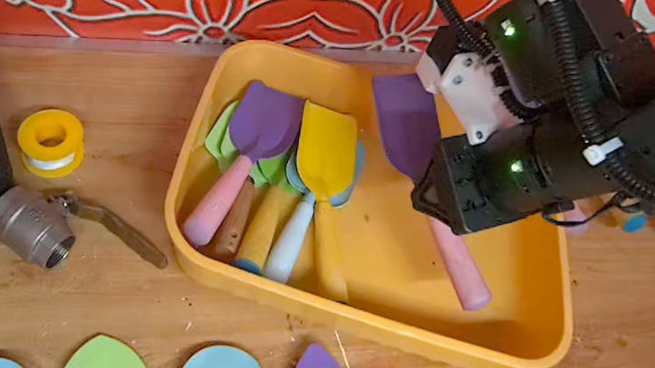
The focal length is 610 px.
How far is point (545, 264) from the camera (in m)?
0.577
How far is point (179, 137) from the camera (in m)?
0.624
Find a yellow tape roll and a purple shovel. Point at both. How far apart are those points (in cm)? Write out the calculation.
Yellow tape roll: pixel (53, 139), depth ≈ 58.3 cm
Purple shovel: pixel (269, 112), depth ≈ 62.5 cm
Offset in the image plane ≈ 21.0 cm
Depth offset = 62.5 - 58.3 = 4.2 cm
Distance = sqrt(offset in the image plane^2 + depth offset^2) = sqrt(21.0^2 + 4.2^2) = 21.4 cm
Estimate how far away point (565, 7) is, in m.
0.353
